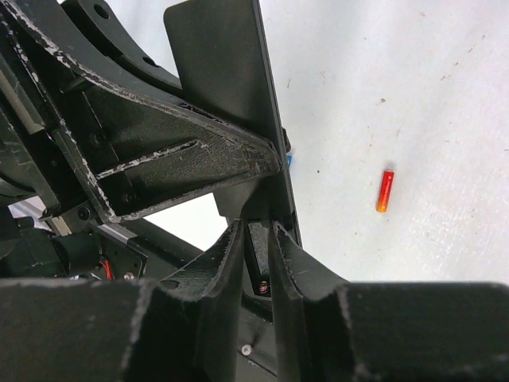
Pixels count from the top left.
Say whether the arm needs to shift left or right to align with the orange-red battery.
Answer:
right
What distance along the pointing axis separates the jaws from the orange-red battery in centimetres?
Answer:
11.2 centimeters
